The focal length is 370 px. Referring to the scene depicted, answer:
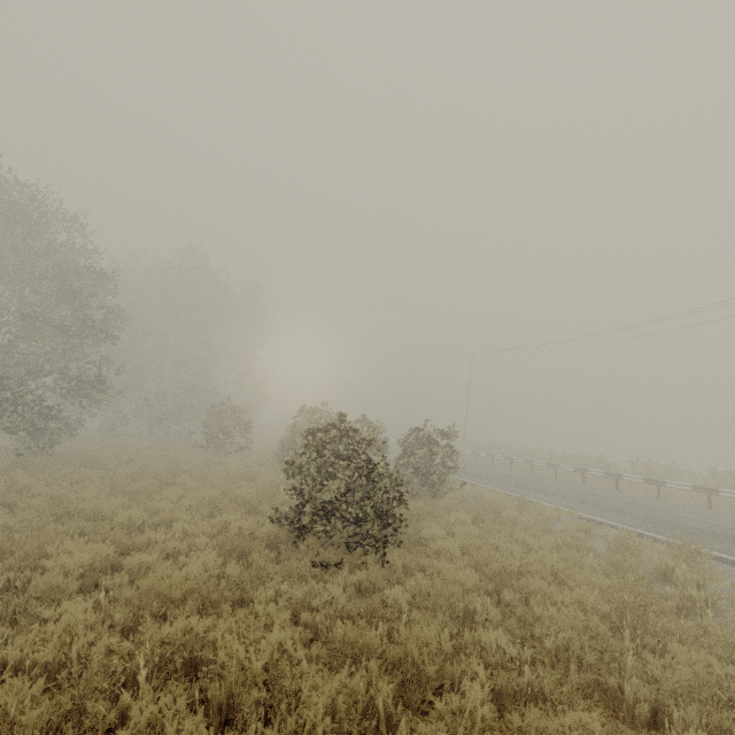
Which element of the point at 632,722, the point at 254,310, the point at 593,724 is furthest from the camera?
the point at 254,310

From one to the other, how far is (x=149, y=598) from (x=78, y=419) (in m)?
17.1

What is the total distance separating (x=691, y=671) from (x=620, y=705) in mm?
839

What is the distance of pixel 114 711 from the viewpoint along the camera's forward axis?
10.1 feet

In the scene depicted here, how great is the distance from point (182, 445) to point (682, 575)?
27.7 m

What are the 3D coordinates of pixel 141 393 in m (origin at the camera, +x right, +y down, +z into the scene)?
(-17.74, 2.03, 28.89)

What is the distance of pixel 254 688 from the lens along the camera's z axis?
3770 mm

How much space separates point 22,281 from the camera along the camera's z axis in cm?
1547

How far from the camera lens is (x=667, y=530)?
10.8 metres

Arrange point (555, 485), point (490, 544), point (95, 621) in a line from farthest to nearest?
point (555, 485) > point (490, 544) > point (95, 621)

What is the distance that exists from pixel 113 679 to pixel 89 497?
7885 mm

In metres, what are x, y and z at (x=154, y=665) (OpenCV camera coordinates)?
(-2.22, 3.11, 3.84)

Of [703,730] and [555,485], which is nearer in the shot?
[703,730]

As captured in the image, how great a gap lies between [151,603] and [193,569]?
0.87 m

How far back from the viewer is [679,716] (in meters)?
3.63

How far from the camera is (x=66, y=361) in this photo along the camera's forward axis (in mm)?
18031

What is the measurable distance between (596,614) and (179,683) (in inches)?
229

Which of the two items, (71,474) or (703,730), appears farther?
(71,474)

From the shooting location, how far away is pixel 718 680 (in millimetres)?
4047

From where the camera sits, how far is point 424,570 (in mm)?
7344

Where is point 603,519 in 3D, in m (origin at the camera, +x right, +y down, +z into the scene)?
(7.64, 4.92, 11.89)

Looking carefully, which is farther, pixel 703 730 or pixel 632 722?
pixel 632 722
